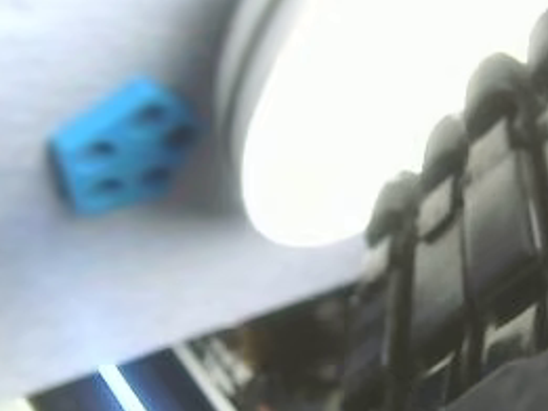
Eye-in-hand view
Input: Camera-to-pixel (288, 13) range? Answer in inches. Round it. Digits only.
Output: 8
Input: Camera-to-pixel (131, 156) range? Answer in inches. Round it. Digits only.
Output: 9
Input: Camera-to-pixel (97, 317) range? Answer in inches. Round it. Digits only.
Output: 12
Input: Camera-to-pixel (66, 238) range? Answer in inches. Round it. Digits only.
Output: 10
Input: Camera-to-pixel (11, 217) range? Answer in inches. Round it. Digits only.
Output: 9
Input: Camera-to-pixel (61, 82) range? Answer in inches. Round it. Digits only.
Output: 8
Input: For this image, determine the depth of pixel (248, 296). Answer in inches. Round it. Digits only.
Output: 15
